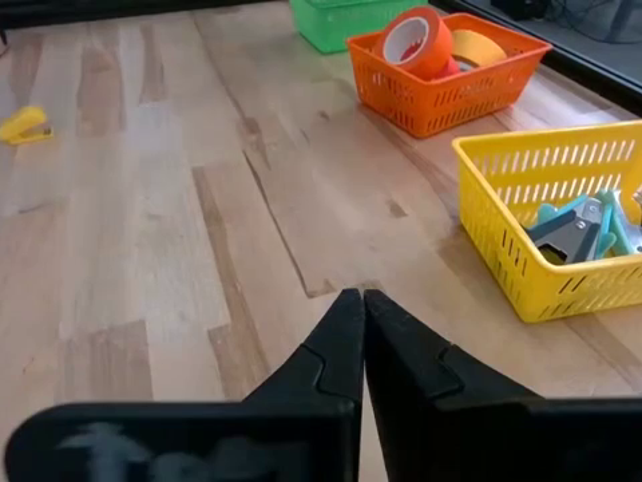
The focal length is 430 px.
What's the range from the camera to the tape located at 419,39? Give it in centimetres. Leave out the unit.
35.4

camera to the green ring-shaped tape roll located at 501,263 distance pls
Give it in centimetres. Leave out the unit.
Not visible

